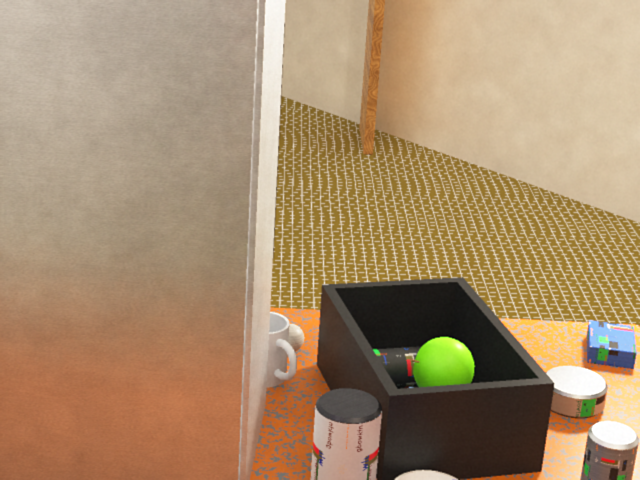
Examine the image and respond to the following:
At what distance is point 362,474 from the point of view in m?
1.372

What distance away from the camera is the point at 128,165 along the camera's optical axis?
3.972 ft

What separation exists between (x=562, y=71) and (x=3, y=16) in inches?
129.50

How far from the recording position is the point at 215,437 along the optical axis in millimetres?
1320

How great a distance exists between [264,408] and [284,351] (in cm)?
8.9

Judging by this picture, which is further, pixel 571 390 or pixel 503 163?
pixel 503 163

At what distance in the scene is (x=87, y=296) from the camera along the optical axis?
1.267 metres

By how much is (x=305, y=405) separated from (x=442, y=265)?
215.8cm

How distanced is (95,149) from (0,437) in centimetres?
35.3

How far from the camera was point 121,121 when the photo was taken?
119.4 cm

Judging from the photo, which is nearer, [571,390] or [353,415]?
[353,415]

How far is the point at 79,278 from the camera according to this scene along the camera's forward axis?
1260 mm

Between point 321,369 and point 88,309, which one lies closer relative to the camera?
point 88,309

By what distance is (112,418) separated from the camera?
1320 millimetres

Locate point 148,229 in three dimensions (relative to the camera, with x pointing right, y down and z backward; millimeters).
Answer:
(-171, -10, -1235)

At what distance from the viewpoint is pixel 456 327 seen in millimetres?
1685

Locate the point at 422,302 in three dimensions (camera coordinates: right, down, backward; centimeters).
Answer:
(13.9, 8.5, -167.5)

